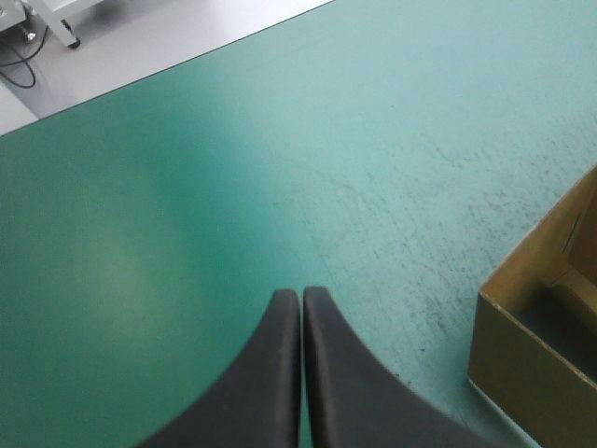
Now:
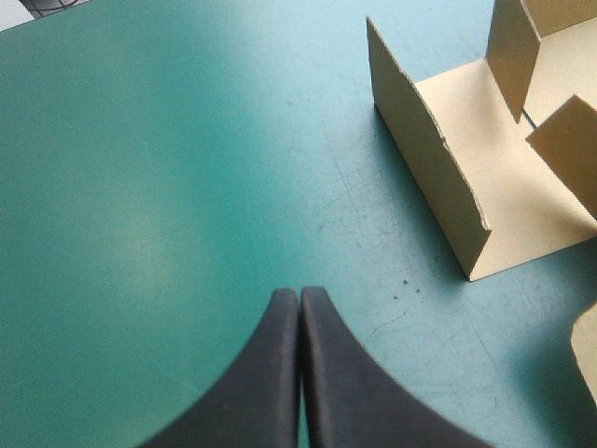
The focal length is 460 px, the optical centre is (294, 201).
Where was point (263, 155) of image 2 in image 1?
[255, 257]
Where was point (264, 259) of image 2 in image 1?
hidden
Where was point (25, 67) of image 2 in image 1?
[16, 180]
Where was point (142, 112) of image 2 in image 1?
[136, 220]
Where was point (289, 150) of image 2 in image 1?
[279, 251]
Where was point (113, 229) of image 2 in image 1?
[121, 342]
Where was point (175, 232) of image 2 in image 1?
[181, 341]
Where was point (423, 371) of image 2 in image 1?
out of view
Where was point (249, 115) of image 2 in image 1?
[238, 217]
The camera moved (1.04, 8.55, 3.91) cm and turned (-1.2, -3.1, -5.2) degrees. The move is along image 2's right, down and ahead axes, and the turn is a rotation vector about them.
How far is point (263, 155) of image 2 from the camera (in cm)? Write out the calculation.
Same point in image 1: (255, 257)
Lens distortion: small
Corrected for the turn = (255, 257) rotated by (1.2, 3.1, 5.2) degrees = (276, 244)
Shift in y = 244 − 155 = 89 px
Pixels from centre = 244 − 201 = 43 px
Depth = (focal length × move down − pixels from centre × move ahead) / shift = (460 × 8.55 − 43 × 3.91) / 89 = (3933 − 168.13) / 89 = 3764.87 / 89 = 42.3 cm
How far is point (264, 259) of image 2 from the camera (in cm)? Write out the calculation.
Same point in image 1: hidden, so can't triangulate
Estimated depth ≈ 37.6 cm
